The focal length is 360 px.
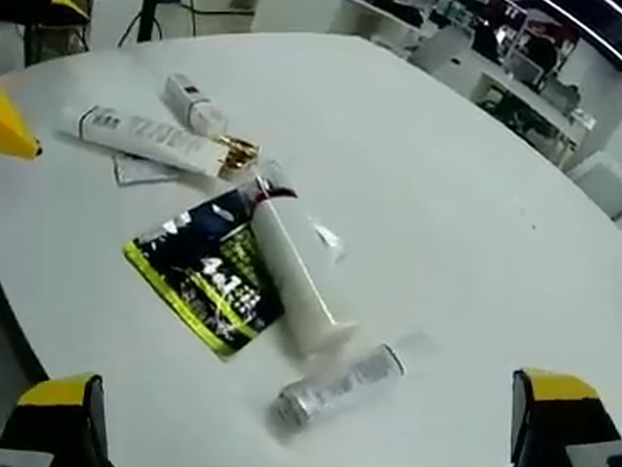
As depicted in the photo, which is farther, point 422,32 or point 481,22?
point 481,22

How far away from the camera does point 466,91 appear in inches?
80.44

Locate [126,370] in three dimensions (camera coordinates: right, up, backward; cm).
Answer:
(-11.4, -8.7, -18.9)

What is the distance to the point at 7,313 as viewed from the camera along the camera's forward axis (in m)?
0.180

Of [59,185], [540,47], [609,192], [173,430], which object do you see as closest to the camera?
[173,430]

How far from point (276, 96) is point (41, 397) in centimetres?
50.7

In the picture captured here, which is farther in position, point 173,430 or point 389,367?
point 389,367

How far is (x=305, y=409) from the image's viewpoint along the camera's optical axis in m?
0.185

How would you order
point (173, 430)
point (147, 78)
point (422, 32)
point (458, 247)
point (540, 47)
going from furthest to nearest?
point (540, 47)
point (422, 32)
point (147, 78)
point (458, 247)
point (173, 430)

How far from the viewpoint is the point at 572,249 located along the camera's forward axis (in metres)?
0.543

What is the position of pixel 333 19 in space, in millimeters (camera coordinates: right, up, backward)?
(175, 1608, -2322)

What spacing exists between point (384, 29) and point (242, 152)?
289.4 centimetres

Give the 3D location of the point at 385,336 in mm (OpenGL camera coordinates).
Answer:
(61, -84, -277)

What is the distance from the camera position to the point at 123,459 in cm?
15.1

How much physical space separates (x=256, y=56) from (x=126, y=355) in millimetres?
593

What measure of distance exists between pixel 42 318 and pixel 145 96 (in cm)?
32.1

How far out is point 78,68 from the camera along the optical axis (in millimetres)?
402

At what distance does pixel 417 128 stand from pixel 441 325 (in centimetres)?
43.0

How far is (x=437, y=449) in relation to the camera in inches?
8.55

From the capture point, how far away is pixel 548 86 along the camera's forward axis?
2781 millimetres

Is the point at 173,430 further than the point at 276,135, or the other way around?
the point at 276,135

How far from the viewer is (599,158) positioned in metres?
0.838

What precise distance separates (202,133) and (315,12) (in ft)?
8.325
